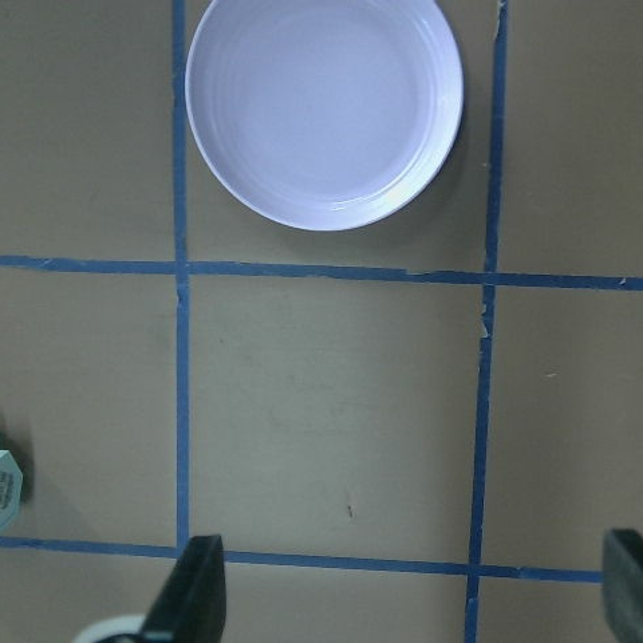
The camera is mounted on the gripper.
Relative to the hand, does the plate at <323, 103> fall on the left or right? Left.
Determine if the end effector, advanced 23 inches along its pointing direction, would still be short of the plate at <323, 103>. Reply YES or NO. NO.
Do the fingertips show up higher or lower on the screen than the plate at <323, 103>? Lower.
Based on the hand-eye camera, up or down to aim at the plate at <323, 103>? Up.
